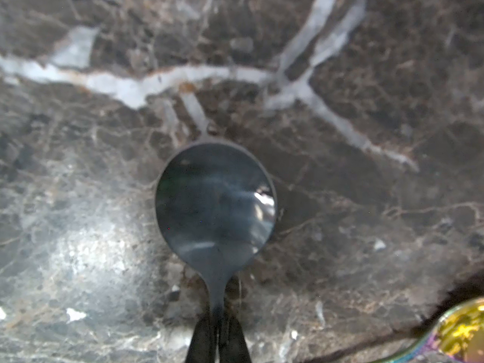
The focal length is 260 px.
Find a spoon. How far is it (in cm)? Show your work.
Pixel: (216, 191)
Edges: (179, 257), (276, 207)
Span in pixels = sqrt((276 - 179)**2 + (257 - 207)**2) = 109 px
Physical span ~ 3.4 cm
Depth = focal length * physical span / span in pixels = 260 * 3.4 / 109 = 8.1 cm
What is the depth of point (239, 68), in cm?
7.0
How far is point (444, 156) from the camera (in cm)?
7.9
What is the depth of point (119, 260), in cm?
8.7
